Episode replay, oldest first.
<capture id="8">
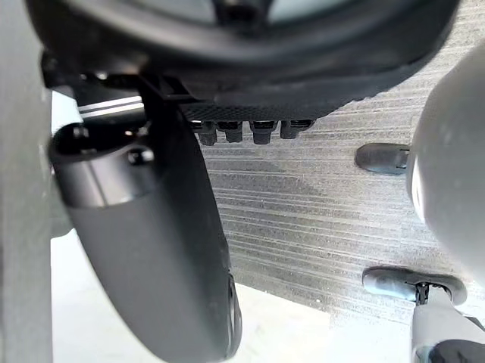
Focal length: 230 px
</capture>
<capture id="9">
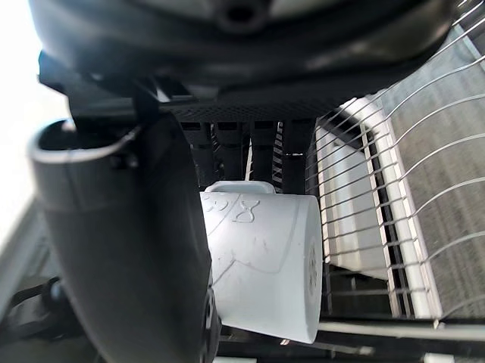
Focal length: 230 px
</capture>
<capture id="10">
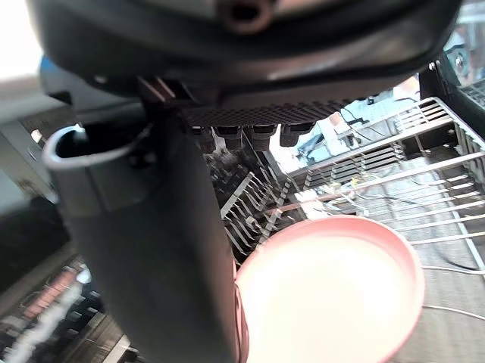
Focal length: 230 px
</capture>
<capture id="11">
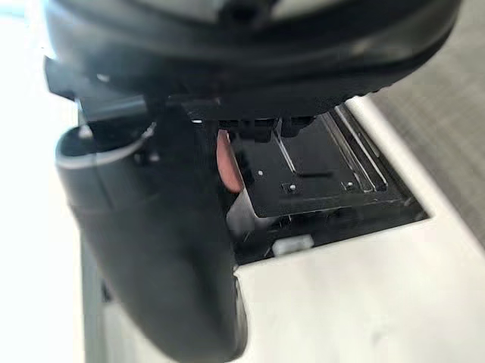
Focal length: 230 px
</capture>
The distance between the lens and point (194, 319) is 7 centimeters.
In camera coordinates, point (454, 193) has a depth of 55 centimeters.
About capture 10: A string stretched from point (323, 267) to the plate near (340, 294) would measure 4 centimeters.
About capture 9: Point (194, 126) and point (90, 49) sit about 6 centimeters from each other.
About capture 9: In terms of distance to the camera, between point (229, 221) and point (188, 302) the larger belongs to point (229, 221).
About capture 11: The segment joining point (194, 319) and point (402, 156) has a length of 63 centimeters.
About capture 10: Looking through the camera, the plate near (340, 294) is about 25 centimeters away.
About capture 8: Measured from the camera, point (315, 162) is 60 centimeters away.
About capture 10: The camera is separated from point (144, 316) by 6 centimeters.
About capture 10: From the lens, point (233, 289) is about 9 centimeters away.
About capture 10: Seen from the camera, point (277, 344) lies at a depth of 24 centimeters.
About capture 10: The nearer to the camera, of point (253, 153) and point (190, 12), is point (190, 12).
